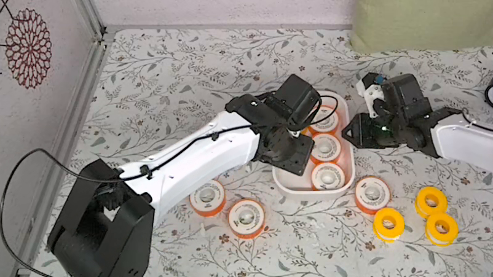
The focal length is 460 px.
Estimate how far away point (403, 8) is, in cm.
105.8
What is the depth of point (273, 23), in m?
1.271
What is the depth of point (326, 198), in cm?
92.8
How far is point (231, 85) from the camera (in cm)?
111.7
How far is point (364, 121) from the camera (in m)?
0.869
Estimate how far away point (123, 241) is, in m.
0.442
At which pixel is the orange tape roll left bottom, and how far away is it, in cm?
(246, 219), 90.0 cm
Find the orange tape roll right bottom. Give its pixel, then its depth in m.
(372, 194), 0.933 m
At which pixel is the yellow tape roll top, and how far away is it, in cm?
(429, 200), 91.7 cm
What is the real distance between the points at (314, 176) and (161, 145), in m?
0.348
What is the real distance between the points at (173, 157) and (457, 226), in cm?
61.3
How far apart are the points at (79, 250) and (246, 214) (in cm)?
46.1
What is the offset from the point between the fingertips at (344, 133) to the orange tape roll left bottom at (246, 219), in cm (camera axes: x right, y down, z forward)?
-20.1, 16.0, -6.5
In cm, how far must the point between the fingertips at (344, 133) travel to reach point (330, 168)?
7.9
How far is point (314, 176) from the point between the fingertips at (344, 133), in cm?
11.0
